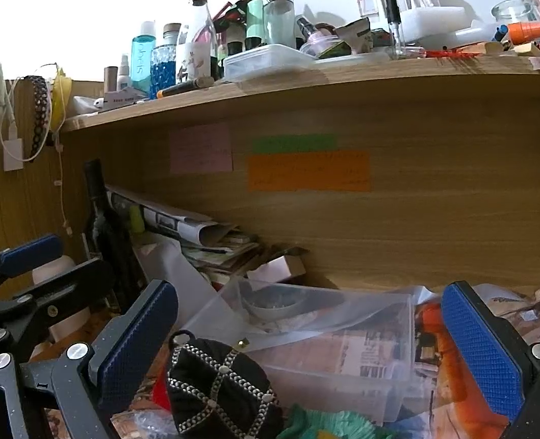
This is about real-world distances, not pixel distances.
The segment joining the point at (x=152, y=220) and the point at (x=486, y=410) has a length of 53 cm.
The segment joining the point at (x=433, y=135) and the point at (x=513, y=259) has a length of 24 cm.
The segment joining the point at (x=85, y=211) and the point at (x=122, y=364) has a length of 52 cm.
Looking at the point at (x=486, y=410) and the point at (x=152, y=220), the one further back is the point at (x=152, y=220).
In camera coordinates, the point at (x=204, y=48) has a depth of 32 cm.
